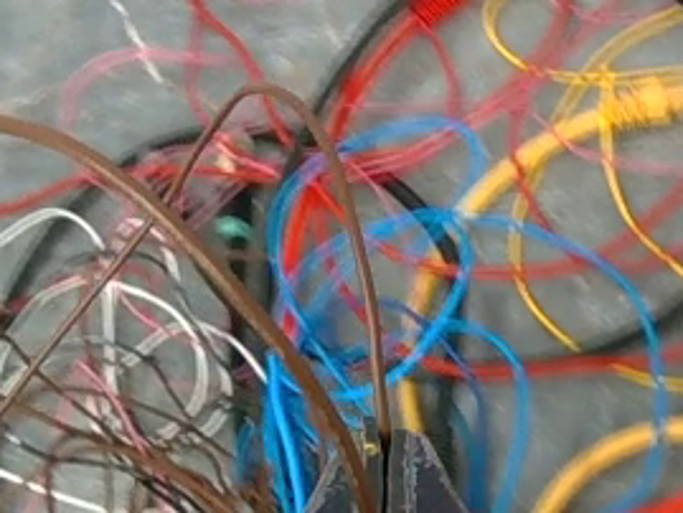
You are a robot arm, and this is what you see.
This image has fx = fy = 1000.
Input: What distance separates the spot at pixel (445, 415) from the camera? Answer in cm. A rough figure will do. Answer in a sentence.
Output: The z-distance from the camera to the spot at pixel (445, 415) is 31 centimetres.
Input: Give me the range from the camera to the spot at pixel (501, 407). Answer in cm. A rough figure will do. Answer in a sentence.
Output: The depth of the spot at pixel (501, 407) is 32 centimetres.
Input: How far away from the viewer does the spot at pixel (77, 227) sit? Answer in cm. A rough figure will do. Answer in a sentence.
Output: In this image, the depth of the spot at pixel (77, 227) is roughly 42 centimetres.
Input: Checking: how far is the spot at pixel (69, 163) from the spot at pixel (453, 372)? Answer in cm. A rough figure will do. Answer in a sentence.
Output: Measured in 3D, the distance from the spot at pixel (69, 163) to the spot at pixel (453, 372) is 21 centimetres.
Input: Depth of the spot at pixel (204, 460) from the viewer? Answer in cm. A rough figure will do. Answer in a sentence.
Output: From the lens, the spot at pixel (204, 460) is about 35 centimetres away.
